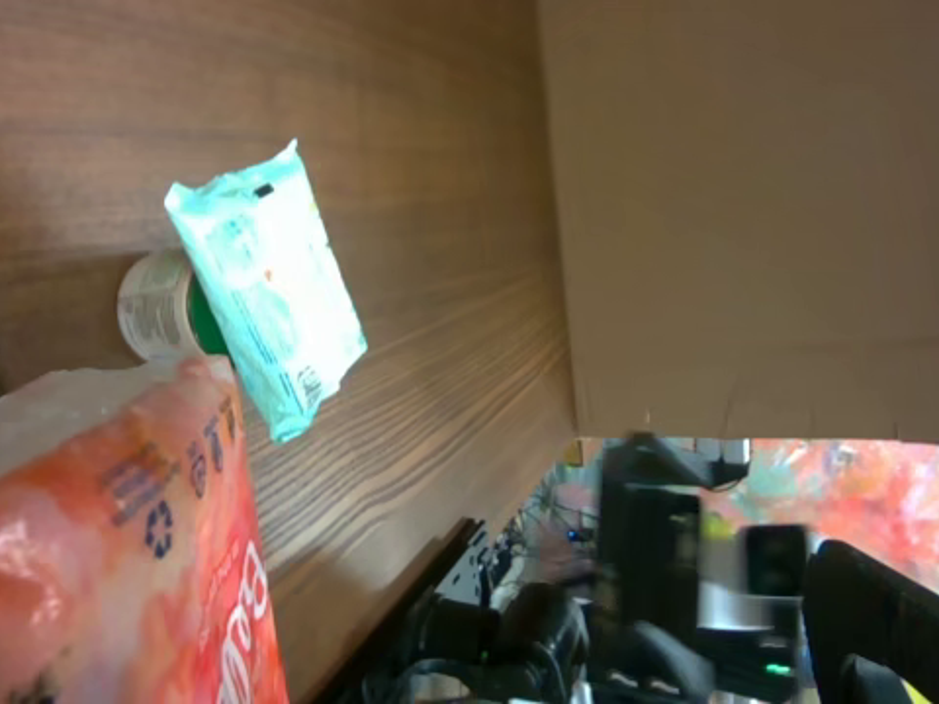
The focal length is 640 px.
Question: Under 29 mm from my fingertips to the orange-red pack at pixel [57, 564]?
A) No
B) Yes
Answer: A) No

